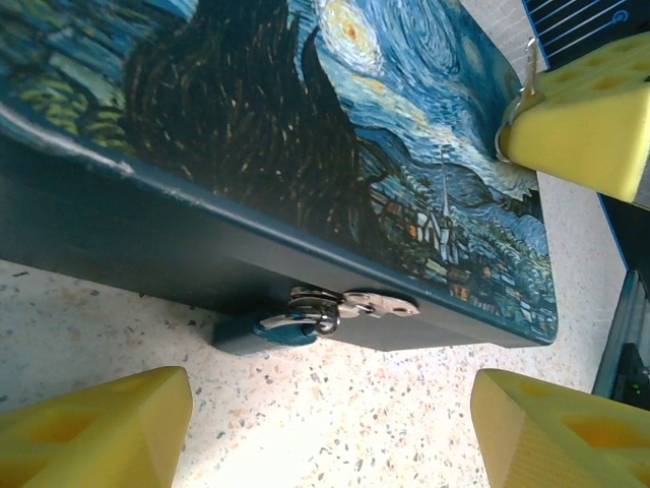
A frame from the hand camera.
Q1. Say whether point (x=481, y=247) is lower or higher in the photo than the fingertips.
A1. In the photo, point (x=481, y=247) appears higher than the fingertips.

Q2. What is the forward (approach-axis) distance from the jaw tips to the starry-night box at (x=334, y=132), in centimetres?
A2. 1.9 cm.

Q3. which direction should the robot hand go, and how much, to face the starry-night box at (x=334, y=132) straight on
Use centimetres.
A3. It needs 0.0 cm right and 5.5 cm up.

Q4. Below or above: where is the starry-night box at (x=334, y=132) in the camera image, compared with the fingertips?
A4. In the camera image, the starry-night box at (x=334, y=132) is above the fingertips.

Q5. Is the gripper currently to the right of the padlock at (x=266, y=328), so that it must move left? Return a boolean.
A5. true

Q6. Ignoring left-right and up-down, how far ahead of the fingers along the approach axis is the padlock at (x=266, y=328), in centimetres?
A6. 2.2 cm ahead.

